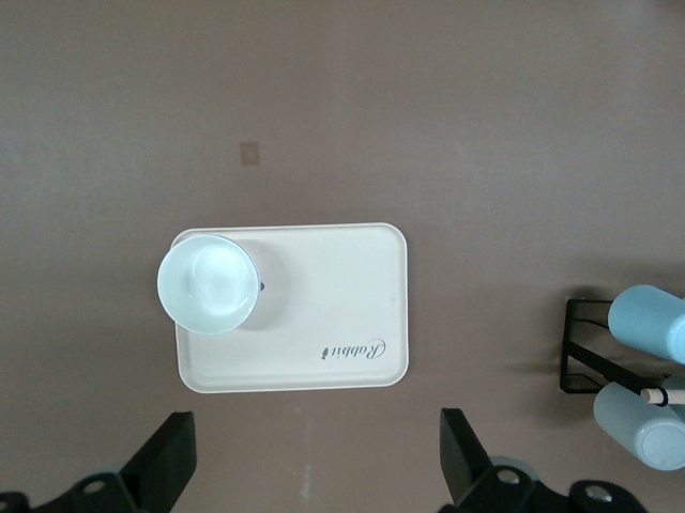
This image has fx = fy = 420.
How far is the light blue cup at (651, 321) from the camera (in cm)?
46.8
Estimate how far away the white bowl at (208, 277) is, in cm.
49.1
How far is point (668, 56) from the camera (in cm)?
53.3
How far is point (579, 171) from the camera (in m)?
0.547
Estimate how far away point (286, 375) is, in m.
0.564
